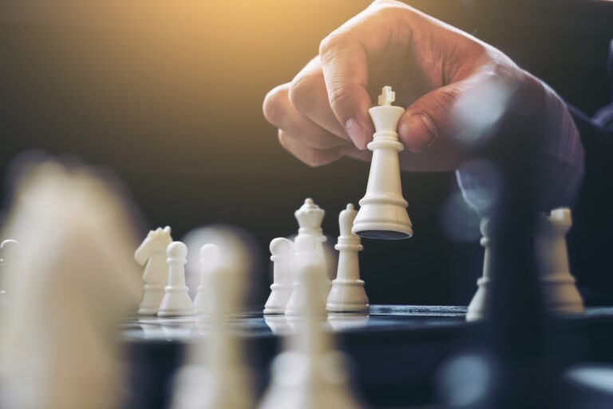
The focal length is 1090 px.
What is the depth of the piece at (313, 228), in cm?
67.5
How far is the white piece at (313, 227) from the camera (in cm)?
67.5
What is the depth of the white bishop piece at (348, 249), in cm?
58.3
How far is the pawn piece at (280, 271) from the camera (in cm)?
57.1
